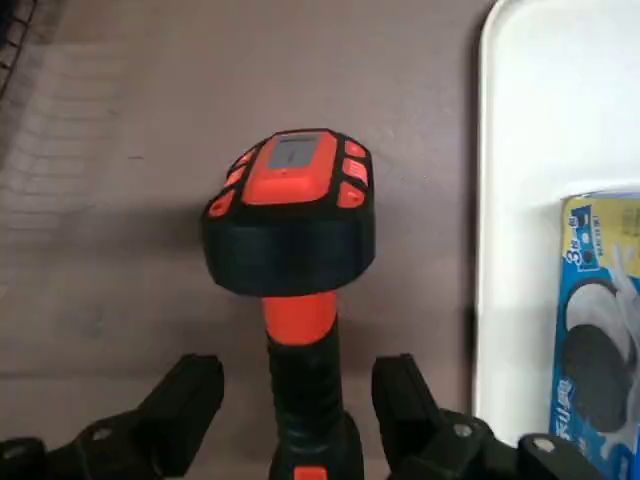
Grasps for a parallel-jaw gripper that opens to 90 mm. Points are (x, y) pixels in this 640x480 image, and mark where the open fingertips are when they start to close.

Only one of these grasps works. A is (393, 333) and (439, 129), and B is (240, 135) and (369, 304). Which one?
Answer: B

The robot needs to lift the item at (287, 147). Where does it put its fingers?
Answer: [[191, 208], [395, 201]]

